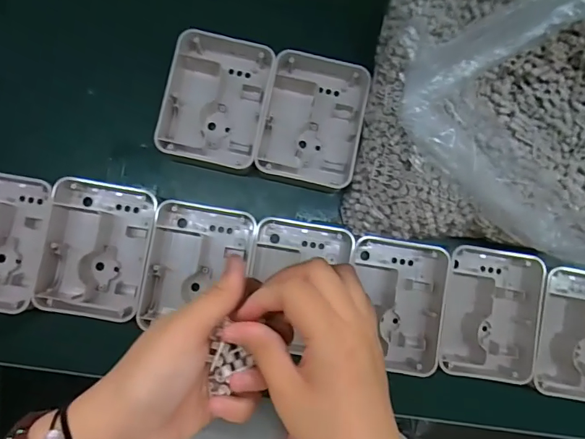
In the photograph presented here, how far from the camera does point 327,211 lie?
0.472 metres

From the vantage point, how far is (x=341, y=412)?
0.203m

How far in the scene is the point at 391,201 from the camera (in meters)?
0.422

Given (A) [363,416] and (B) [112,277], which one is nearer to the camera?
(A) [363,416]

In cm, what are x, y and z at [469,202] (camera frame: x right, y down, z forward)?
(16.3, -1.6, 40.3)

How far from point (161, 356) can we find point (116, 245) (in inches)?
10.45

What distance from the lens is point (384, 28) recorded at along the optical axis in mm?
396

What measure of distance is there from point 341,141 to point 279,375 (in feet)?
0.987

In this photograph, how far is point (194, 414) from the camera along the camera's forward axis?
0.242 meters

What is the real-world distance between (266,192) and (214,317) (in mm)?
248

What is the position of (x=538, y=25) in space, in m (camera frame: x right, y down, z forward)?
(0.182, -0.144, 0.322)

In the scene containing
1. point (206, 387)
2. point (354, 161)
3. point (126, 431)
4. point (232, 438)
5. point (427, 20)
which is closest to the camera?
point (126, 431)

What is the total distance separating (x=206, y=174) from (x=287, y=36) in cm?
32.1

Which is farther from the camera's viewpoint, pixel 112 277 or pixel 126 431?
pixel 112 277

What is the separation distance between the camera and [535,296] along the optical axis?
1.455ft

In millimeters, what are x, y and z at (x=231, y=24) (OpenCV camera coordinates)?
(-89, -285, 636)

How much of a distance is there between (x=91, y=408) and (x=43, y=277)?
258 millimetres

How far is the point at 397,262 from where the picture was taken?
46.7 cm

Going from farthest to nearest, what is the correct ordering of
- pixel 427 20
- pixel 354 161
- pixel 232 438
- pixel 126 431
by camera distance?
pixel 354 161, pixel 427 20, pixel 232 438, pixel 126 431

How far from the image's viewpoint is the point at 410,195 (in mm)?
409

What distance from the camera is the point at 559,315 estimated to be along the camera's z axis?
468 mm

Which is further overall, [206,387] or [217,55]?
[217,55]

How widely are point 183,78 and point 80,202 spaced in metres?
0.167
